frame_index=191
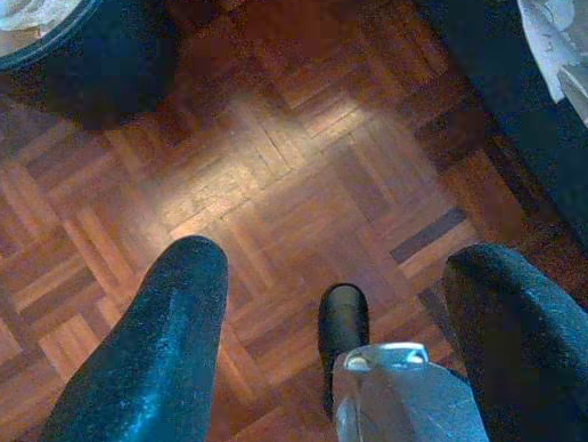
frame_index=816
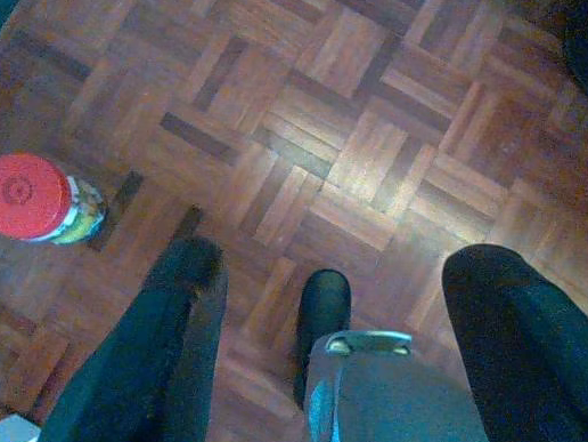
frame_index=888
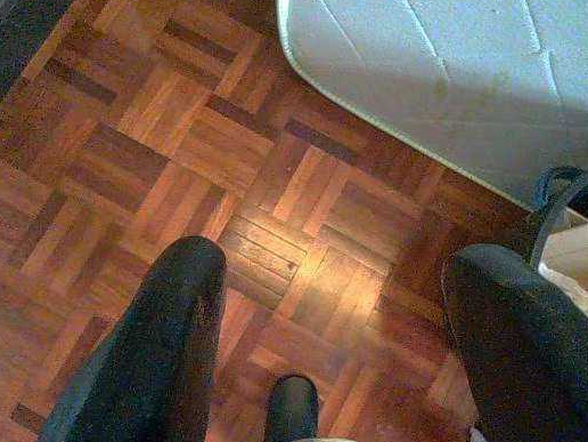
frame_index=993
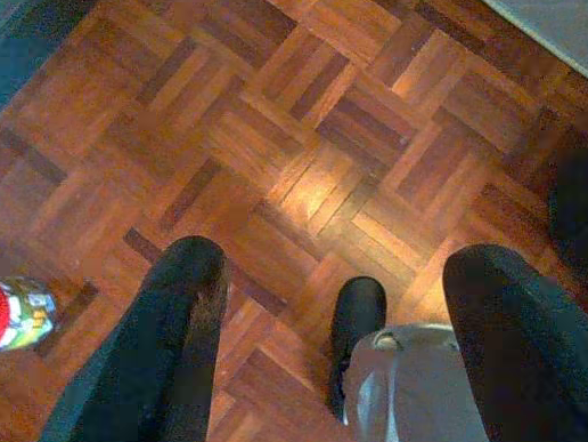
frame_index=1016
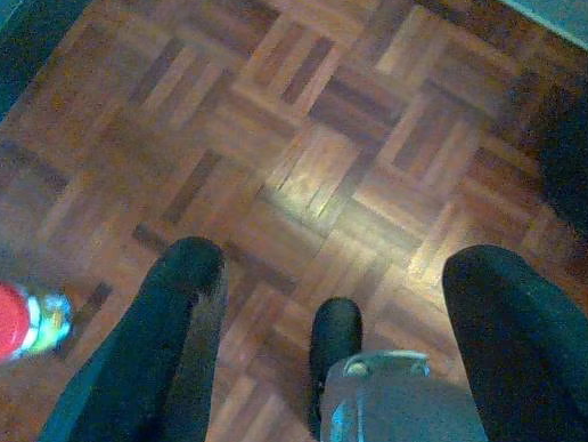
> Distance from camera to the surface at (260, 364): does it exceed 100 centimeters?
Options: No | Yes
No
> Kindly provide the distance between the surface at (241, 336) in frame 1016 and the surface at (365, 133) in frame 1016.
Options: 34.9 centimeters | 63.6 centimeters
34.9 centimeters
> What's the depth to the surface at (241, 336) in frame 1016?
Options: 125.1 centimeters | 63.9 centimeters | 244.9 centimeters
63.9 centimeters
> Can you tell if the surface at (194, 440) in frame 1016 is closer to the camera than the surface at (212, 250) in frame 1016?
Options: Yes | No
Yes
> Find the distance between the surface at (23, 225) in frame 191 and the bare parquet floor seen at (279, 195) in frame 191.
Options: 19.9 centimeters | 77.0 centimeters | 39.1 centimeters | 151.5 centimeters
39.1 centimeters
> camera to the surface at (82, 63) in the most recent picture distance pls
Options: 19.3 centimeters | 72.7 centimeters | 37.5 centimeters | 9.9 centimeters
72.7 centimeters
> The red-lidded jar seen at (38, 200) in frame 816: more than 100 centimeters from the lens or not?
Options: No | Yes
No
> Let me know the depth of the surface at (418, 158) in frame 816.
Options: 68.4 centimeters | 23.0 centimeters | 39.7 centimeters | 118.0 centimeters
68.4 centimeters
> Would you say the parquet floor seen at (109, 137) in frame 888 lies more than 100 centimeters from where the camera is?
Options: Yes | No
No
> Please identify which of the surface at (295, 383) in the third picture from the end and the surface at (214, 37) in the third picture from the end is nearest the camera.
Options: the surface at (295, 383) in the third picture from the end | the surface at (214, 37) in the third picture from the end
the surface at (295, 383) in the third picture from the end
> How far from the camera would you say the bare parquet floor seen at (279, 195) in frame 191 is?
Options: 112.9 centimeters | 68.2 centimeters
68.2 centimeters
